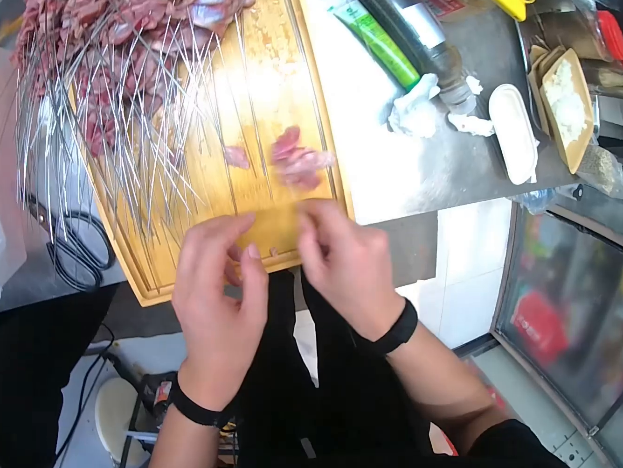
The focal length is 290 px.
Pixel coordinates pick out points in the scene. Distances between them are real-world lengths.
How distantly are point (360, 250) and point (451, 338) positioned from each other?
1735mm

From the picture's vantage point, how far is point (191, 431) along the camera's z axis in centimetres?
19.6

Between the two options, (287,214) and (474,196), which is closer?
(287,214)

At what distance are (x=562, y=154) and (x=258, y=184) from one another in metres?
0.447

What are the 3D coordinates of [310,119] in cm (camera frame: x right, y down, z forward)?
(0.0, -11.3, 26.9)

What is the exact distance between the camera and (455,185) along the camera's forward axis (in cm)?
34.8

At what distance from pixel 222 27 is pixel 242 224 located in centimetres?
18.1

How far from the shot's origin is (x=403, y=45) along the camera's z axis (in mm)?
250

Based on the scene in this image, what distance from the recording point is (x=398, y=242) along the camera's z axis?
48.44 inches

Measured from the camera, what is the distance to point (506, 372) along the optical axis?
142.2 cm

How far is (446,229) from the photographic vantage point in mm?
1300

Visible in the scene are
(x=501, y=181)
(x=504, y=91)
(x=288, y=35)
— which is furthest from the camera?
(x=501, y=181)

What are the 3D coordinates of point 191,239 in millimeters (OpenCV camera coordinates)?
(-88, 3, 198)

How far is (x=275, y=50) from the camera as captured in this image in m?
0.238

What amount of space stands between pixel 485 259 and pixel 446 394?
1.471 m

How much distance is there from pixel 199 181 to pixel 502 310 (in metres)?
1.959

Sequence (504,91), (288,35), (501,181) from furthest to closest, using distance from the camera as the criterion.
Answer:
(501,181)
(504,91)
(288,35)

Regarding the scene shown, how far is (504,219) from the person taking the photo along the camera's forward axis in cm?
139.1

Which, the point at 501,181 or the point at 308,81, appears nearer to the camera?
the point at 308,81

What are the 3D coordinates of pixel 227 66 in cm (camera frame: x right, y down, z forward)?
(-8.0, -16.4, 23.5)

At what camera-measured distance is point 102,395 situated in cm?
81.7

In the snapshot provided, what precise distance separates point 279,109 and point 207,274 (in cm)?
17.1

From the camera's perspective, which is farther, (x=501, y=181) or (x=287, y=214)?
(x=501, y=181)
